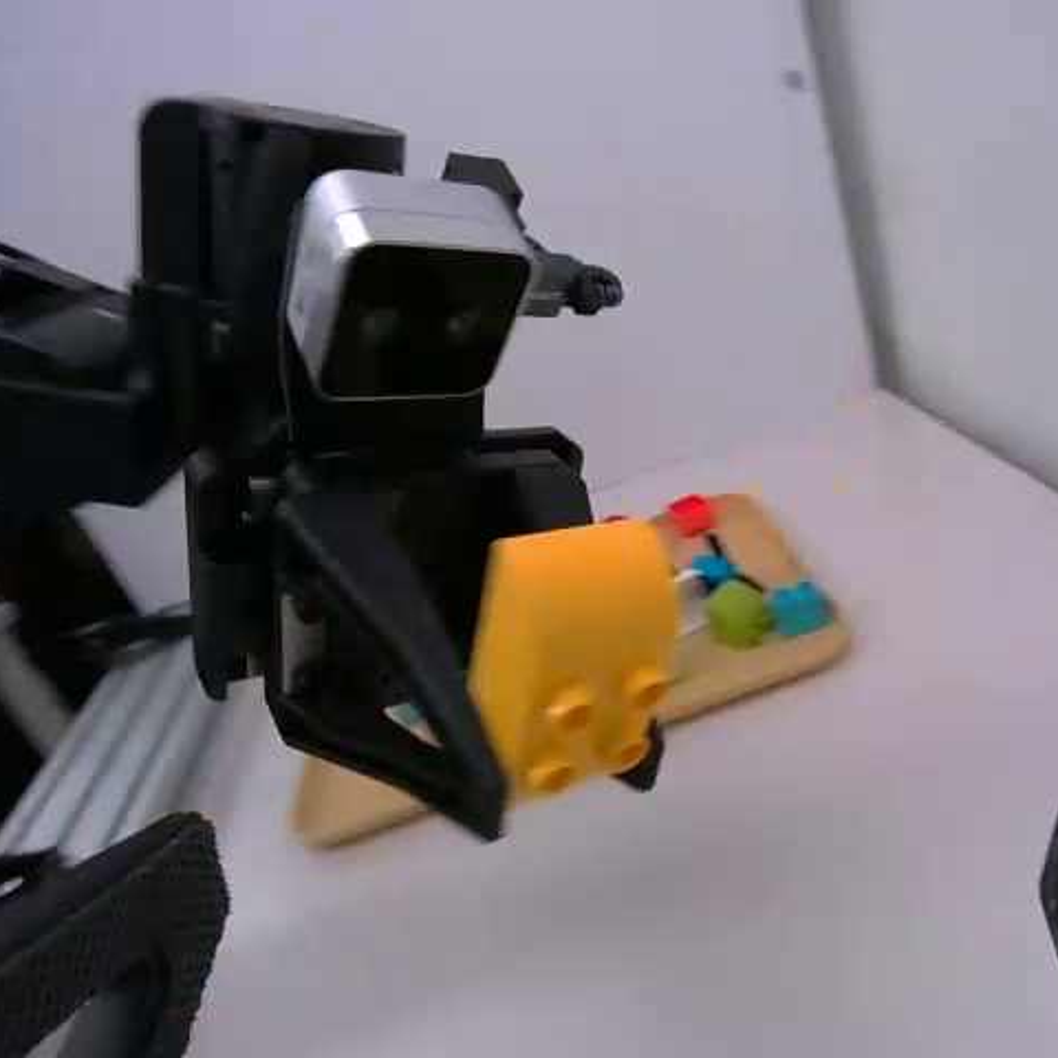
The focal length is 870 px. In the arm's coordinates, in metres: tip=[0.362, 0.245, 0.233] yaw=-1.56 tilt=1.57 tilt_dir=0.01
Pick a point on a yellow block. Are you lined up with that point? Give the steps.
Yellow block: at (580, 611)
Where the gripper would land if lowered straight down: below the picture
Offset right in the picture ≈ -0.007 m
Offset up in the picture ≈ 0.052 m
Picture right, in the arm's axes = (cos(yaw), sin(yaw)) = (cos(-1.56), sin(-1.56)) = (0.011, -1.000)
Picture up, in the arm's axes = (-sin(yaw), cos(yaw)) = (1.000, 0.011)
Move = offset right × picture right + offset up × picture up = -0.007 × (0.011, -1.000) + 0.052 × (1.000, 0.011) = (0.052, 0.008) m
Goal = tip + move = (0.362, 0.245) + (0.052, 0.008) = (0.414, 0.253) m
Length of the move = √(0.052² + 0.008²) = 0.053 m
Lined up (within 0.02 m)? 0.053 ≥ 0.02, so no
